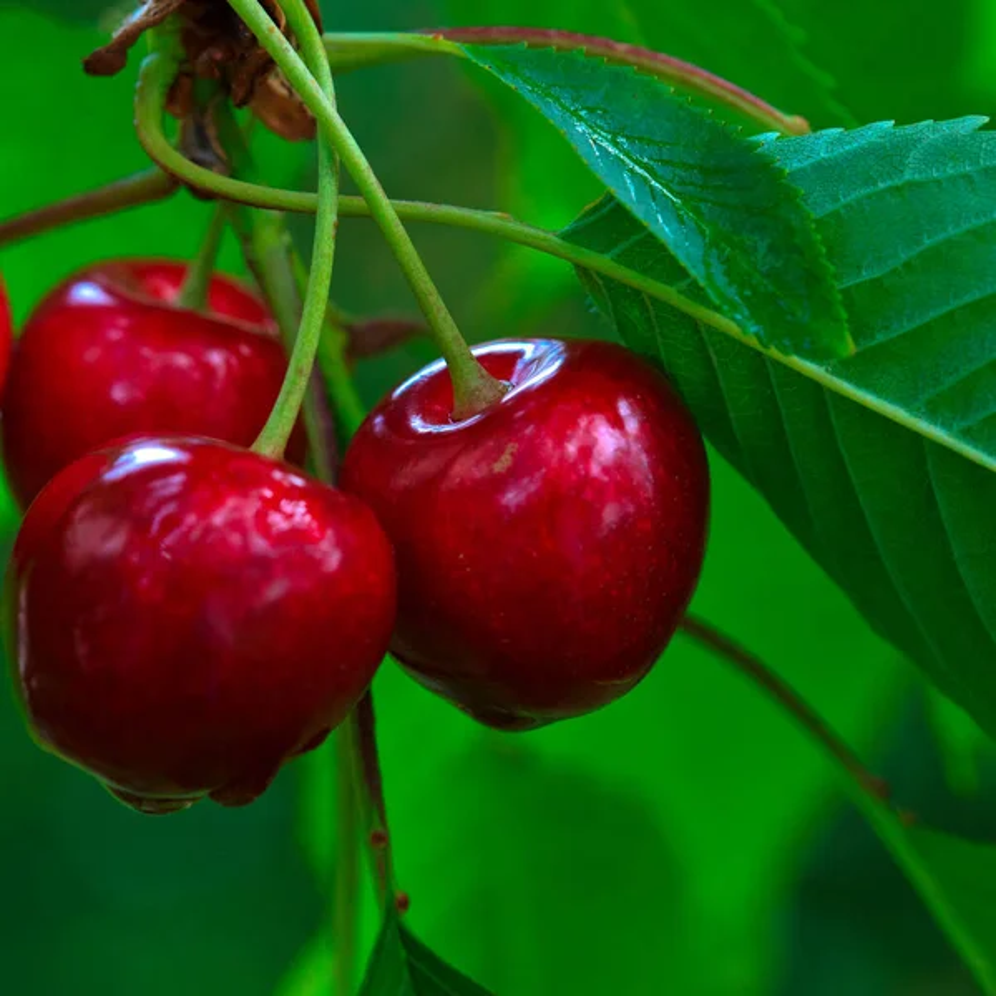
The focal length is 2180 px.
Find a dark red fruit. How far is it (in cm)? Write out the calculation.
Position in the image: (195, 618)
Edge pixels: (12, 658), (390, 571)
Span in pixels = √((390 - 12)² + (658 - 571)²) = 388 px
Actual span ≈ 2.3 cm
Depth = focal length · actual span / span in pixels = 2180 · 2.3 / 388 = 12.9 cm
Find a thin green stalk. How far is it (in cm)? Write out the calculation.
Position in the image: (283, 304)
Edge pixels: (256, 211), (329, 480)
Span in pixels = √((329 - 256)² + (480 - 211)²) = 279 px
Actual span ≈ 2.1 cm
Depth = focal length · actual span / span in pixels = 2180 · 2.1 / 279 = 16.4 cm
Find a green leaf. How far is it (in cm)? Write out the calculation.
Position in the image: (691, 193)
Edge pixels: (465, 47), (850, 342)
Span in pixels = √((850 - 465)² + (342 - 47)²) = 485 px
Actual span ≈ 3.0 cm
Depth = focal length · actual span / span in pixels = 2180 · 3.0 / 485 = 13.5 cm
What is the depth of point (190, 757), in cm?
13.2
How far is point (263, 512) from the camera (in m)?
0.131
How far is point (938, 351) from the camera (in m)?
0.141
